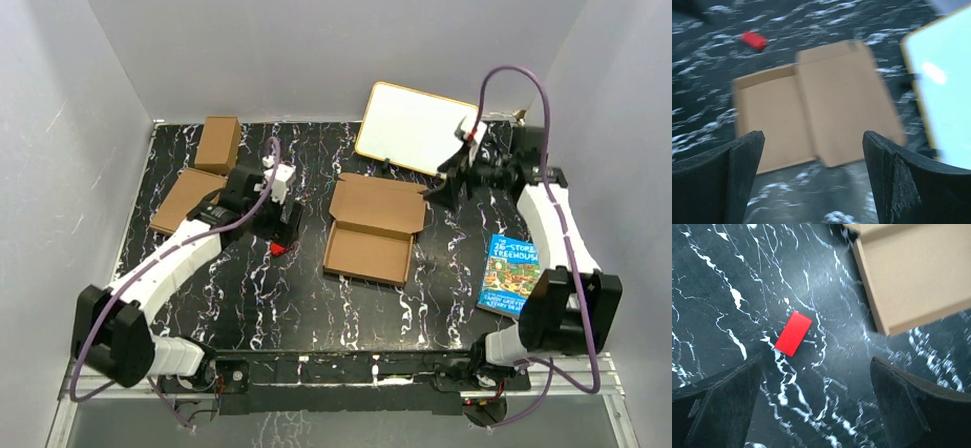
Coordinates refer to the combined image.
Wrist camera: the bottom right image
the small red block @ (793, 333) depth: 0.251 metres.
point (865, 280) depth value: 0.246 metres.
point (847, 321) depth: 0.271 metres.
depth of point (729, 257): 0.243 metres.
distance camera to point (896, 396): 0.099 metres.
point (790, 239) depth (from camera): 0.247 metres.
